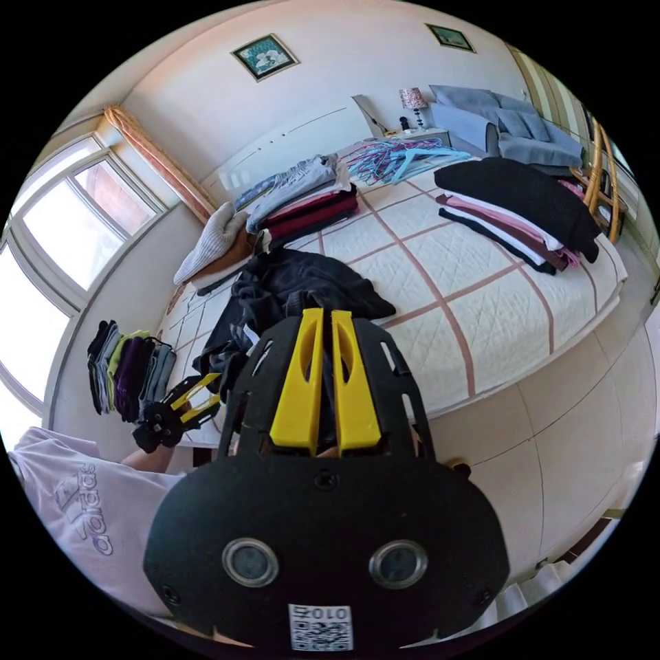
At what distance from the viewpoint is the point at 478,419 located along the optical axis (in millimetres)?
568

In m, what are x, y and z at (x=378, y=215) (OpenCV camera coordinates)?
(0.135, -0.332, 0.460)

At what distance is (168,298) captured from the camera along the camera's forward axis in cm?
104.6

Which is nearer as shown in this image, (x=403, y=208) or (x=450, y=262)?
(x=450, y=262)

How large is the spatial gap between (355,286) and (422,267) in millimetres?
130

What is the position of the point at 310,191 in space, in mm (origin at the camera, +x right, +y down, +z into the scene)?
(-49, -377, 418)

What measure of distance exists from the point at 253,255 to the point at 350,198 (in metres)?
0.379

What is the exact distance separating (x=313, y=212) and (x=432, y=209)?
32.6cm

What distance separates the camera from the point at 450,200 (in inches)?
11.81

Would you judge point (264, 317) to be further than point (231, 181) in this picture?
No

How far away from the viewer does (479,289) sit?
0.250 metres

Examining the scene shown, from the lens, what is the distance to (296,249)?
54.0 cm

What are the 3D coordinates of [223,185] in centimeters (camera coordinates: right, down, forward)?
(-110.0, -157.1, 145.5)

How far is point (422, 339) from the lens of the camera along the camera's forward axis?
0.265 meters

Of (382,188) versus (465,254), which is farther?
(382,188)

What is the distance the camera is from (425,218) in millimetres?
376

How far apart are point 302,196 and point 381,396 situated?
0.541m

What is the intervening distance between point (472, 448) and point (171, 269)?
204.4 centimetres

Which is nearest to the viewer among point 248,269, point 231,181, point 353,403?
point 353,403

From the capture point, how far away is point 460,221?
320mm

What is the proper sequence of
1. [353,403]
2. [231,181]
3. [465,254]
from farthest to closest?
1. [231,181]
2. [465,254]
3. [353,403]

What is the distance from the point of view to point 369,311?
11.19 inches

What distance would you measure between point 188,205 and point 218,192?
15.38 inches
